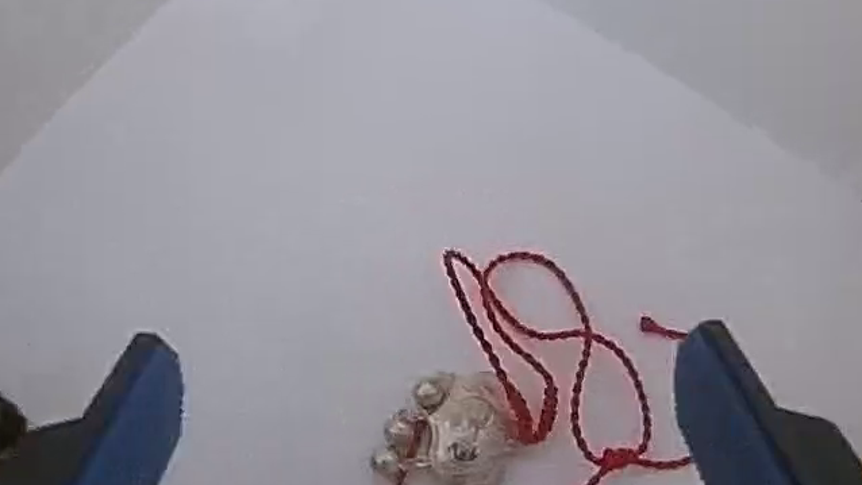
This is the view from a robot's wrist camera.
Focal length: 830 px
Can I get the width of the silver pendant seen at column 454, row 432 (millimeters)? 34 millimeters
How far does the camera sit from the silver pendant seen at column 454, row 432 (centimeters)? 21.0 centimeters
